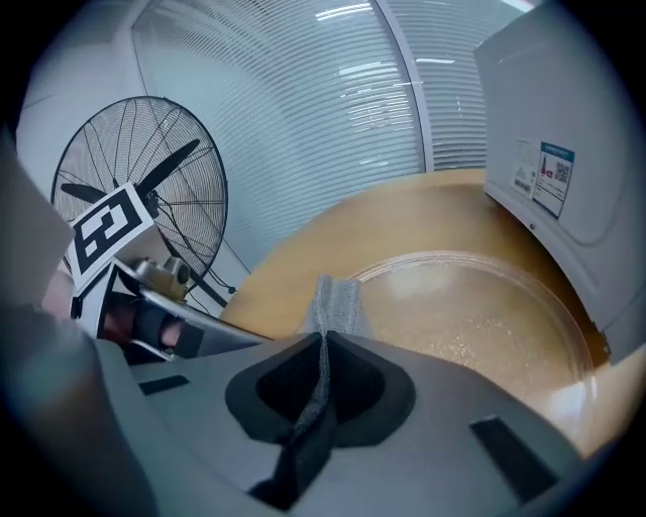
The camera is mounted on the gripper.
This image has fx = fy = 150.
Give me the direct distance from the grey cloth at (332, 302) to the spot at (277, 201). 63.7 cm
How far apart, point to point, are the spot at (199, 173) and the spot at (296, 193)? 37.1 cm
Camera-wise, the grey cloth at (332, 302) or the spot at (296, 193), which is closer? the grey cloth at (332, 302)
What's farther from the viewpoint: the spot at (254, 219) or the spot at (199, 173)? the spot at (254, 219)
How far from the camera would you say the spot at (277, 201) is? 64.3 cm
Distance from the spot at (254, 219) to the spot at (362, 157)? 57.4 cm
